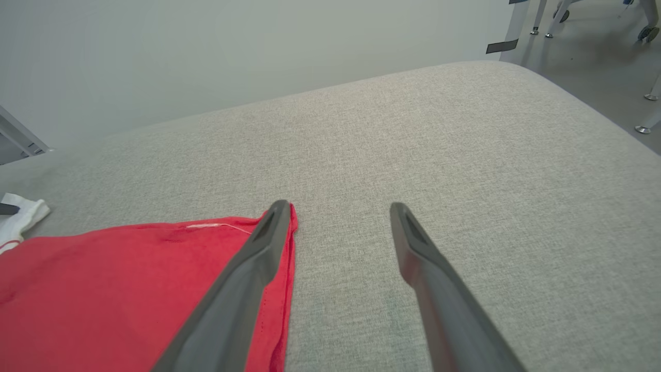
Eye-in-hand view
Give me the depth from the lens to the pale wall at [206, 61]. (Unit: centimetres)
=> Estimated at 51.6 cm.
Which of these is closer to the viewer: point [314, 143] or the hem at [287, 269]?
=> Looks like the hem at [287, 269].
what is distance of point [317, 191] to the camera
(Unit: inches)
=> The depth is 8.7 in.
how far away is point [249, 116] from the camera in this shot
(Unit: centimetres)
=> 33.9 cm.
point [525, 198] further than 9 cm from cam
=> yes
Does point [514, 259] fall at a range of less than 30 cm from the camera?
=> yes
